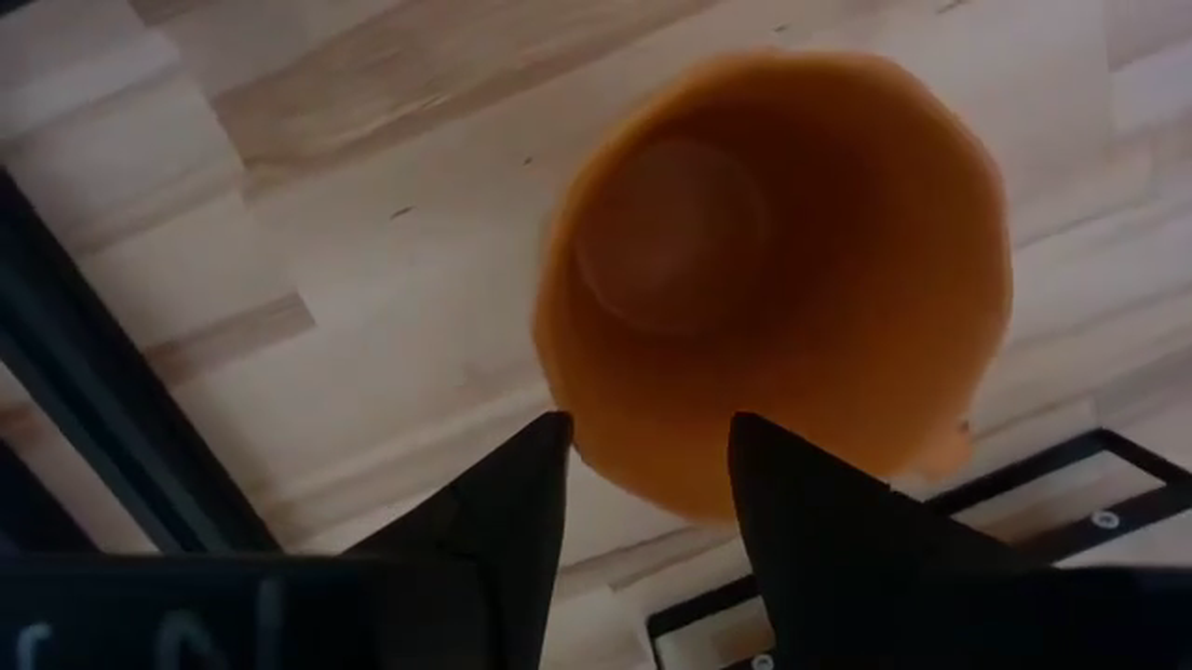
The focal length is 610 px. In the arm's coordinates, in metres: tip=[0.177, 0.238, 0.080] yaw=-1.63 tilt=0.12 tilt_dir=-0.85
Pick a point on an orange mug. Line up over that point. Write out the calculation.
Orange mug: pixel (775, 272)
Spot straight below the gripper: (611, 337)
Error right in the picture ≈ 0.052 m
Error up in the picture ≈ 0.019 m
Picture right, in the arm's axes = (cos(yaw), sin(yaw)) = (cos(-1.63), sin(-1.63)) = (-0.059, -0.998)
Picture up, in the arm's axes = (-sin(yaw), cos(yaw)) = (0.998, -0.059)
Move = error right × picture right + error up × picture up = 0.052 × (-0.059, -0.998) + 0.019 × (0.998, -0.059) = (0.016, -0.053) m
Goal = tip + move = (0.177, 0.238) + (0.016, -0.053) = (0.193, 0.185) m
Length of the move = √(0.016² + (-0.053)²) = 0.055 m
Lined up already (within 0.02 m)? 0.055 ≥ 0.02, so no
